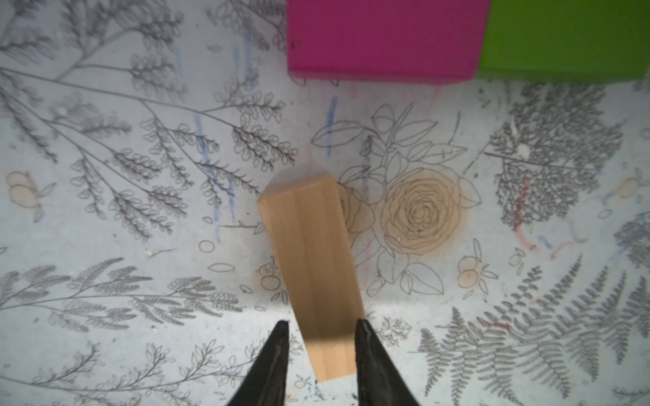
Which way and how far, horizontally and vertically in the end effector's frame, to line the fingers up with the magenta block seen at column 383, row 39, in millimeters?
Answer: right 18 mm; up 98 mm
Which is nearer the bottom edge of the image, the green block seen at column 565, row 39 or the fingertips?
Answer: the fingertips
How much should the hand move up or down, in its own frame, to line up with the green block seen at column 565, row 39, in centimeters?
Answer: up 9.9 cm
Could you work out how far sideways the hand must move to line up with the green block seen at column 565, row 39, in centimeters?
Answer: right 7.8 cm
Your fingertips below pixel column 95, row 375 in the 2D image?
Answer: no
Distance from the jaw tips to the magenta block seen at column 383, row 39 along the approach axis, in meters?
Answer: 0.021 m
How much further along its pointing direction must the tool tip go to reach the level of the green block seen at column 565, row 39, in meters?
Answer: 0.026 m
